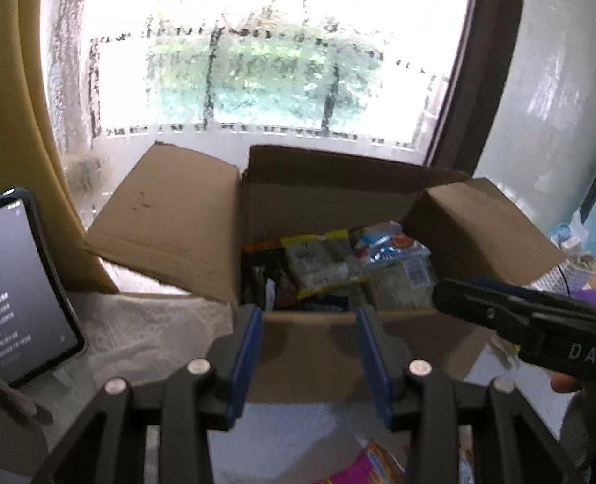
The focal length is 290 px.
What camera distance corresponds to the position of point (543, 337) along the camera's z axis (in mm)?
70

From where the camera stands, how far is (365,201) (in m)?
0.41

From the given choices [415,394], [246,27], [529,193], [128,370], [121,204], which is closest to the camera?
[415,394]

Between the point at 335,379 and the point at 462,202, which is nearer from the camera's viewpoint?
the point at 335,379

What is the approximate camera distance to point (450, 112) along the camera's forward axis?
1.230ft

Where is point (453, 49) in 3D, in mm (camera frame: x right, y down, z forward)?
(234, -294, 316)

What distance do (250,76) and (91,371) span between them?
37.6 centimetres

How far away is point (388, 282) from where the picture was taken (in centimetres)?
32.7

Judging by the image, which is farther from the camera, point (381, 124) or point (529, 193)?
point (529, 193)

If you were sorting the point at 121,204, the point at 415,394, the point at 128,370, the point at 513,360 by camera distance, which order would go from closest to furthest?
the point at 415,394 < the point at 121,204 < the point at 128,370 < the point at 513,360

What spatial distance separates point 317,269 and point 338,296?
0.123ft

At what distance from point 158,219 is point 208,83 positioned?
0.647ft

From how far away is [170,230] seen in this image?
0.660 feet

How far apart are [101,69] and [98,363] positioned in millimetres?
335

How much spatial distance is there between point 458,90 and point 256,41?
1.005ft

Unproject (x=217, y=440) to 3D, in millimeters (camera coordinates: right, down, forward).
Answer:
(-74, 177, 205)

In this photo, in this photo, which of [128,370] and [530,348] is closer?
[530,348]

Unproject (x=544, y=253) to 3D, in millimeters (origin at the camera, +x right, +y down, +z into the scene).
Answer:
(298, 14, 253)

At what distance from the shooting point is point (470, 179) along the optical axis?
390mm

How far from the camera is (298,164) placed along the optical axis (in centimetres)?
30.1

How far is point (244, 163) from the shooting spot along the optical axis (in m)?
0.38

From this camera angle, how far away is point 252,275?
1.024 ft

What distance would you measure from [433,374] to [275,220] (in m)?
0.34
